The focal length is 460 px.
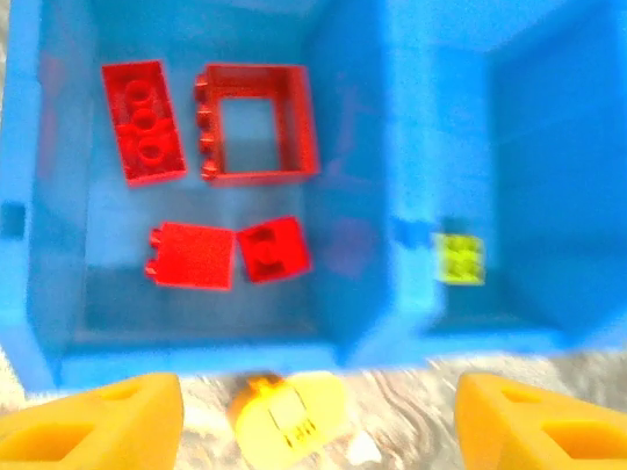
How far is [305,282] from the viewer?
0.284m

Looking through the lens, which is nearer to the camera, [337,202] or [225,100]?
[337,202]

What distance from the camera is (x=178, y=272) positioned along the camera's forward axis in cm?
23.6

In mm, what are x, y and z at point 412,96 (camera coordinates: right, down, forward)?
(44, -62, 202)

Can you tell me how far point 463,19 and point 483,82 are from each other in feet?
0.221

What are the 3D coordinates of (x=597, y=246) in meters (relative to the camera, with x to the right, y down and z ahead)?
(0.167, 0.007, 0.266)

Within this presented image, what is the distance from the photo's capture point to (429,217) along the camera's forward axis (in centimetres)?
19.8

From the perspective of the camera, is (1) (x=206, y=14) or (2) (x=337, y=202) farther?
(1) (x=206, y=14)

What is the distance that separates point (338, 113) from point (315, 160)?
0.107ft

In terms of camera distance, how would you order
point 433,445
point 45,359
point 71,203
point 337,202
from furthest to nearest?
point 433,445, point 337,202, point 71,203, point 45,359

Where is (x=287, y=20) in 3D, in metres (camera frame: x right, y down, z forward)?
(-0.017, -0.142, 0.298)

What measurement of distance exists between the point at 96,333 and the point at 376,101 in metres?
0.187

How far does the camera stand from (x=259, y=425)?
0.244 m

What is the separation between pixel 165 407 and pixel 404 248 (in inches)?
5.06

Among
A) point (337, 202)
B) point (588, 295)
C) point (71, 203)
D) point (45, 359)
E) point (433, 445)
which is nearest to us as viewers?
point (45, 359)

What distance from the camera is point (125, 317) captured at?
25.3cm

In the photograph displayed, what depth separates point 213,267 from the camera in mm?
241

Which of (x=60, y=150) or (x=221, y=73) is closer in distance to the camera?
(x=60, y=150)

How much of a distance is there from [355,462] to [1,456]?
0.871 feet

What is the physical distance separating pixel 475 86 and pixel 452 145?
55mm

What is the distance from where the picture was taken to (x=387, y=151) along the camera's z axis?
0.197 metres

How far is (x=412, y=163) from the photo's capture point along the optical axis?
0.650 feet

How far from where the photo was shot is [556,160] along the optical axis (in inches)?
11.65
